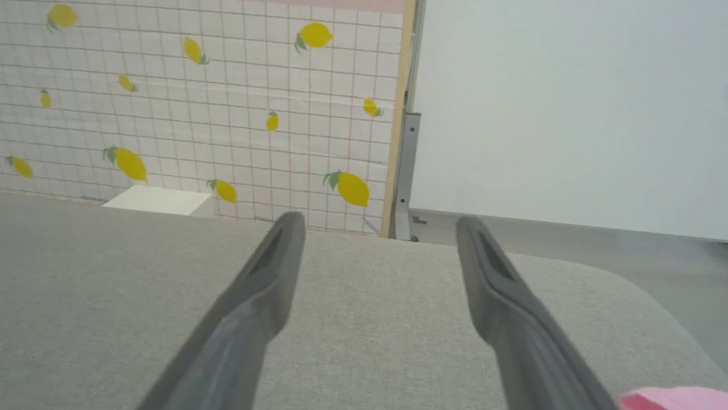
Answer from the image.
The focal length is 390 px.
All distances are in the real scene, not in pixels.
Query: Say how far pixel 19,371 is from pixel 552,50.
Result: approximately 1.083m
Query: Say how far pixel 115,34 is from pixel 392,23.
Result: approximately 0.636m
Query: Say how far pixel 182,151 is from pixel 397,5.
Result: approximately 0.628m
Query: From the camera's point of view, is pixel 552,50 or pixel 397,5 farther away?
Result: pixel 552,50
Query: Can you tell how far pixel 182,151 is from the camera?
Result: approximately 0.971m
